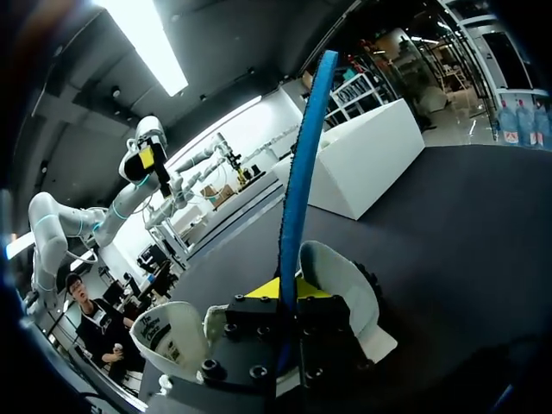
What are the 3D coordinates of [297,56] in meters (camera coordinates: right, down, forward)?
(0.221, -3.787, 3.192)

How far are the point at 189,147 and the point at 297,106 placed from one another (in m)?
3.048

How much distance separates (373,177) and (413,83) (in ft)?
16.751

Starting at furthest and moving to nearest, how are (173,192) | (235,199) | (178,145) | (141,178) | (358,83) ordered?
(178,145), (358,83), (235,199), (173,192), (141,178)

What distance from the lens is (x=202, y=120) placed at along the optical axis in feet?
12.733

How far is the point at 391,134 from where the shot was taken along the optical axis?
0.996 feet

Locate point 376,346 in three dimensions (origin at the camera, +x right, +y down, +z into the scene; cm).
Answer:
(6.9, 10.6, 10.2)

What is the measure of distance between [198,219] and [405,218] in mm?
4564

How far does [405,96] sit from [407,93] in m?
0.120

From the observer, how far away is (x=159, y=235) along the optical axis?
64.93 inches

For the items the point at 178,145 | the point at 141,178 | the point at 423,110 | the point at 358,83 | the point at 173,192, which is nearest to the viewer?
the point at 141,178

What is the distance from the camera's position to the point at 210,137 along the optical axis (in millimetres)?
4134

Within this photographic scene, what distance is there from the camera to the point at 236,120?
13.611 ft

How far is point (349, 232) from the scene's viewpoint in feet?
0.990

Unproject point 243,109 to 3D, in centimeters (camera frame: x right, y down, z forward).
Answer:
(-118.5, -268.0, 410.6)

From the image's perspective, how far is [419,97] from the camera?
2.942 meters

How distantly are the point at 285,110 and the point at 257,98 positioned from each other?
846 millimetres

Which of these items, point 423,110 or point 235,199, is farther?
point 423,110

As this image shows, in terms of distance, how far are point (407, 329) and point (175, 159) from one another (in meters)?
5.120

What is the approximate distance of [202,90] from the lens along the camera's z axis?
127.58 inches

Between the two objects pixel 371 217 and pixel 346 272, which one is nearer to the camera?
pixel 346 272

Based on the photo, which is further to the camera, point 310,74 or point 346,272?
point 310,74

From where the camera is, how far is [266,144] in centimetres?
369.9
